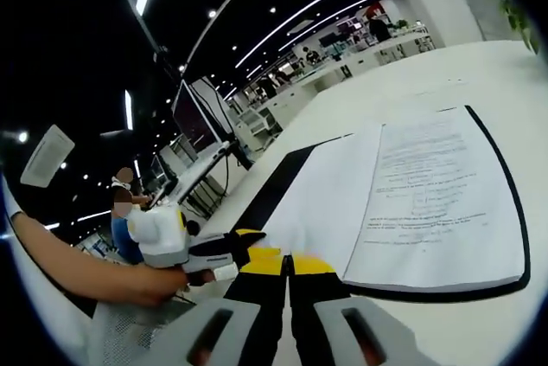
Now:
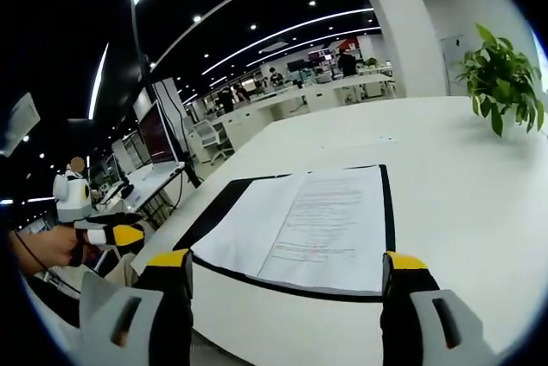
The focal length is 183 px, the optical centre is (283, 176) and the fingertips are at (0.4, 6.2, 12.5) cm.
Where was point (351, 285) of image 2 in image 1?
[494, 271]
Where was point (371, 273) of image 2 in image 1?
[513, 247]
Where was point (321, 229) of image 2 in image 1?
[428, 190]
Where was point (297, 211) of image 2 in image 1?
[387, 170]
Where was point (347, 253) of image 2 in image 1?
[477, 220]
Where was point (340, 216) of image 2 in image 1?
[448, 169]
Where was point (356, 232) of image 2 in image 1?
[478, 187]
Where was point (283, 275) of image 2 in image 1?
[389, 272]
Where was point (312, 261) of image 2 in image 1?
[430, 242]
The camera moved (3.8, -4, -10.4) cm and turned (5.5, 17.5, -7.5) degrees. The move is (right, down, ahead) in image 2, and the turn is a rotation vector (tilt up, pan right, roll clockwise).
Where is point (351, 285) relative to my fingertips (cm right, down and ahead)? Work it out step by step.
In image 1: (494, 271)
Lens distortion: too large to triangulate
Depth by eye: about 18.7 cm
Right of the camera: about 8.5 cm
Down from the camera: about 13.5 cm
Offset = (right, down, depth) - fingertips = (8.5, 13.5, 18.7) - (0.4, 6.2, 12.5) = (8.1, 7.3, 6.2) cm
Between the fingers? no
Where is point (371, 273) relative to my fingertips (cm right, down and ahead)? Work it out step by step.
In image 1: (513, 247)
Lens distortion: too large to triangulate
Depth by eye: about 19.1 cm
Right of the camera: about 11.2 cm
Down from the camera: about 12.4 cm
Offset = (right, down, depth) - fingertips = (11.2, 12.4, 19.1) - (0.4, 6.2, 12.5) = (10.8, 6.2, 6.6) cm
Between the fingers? no
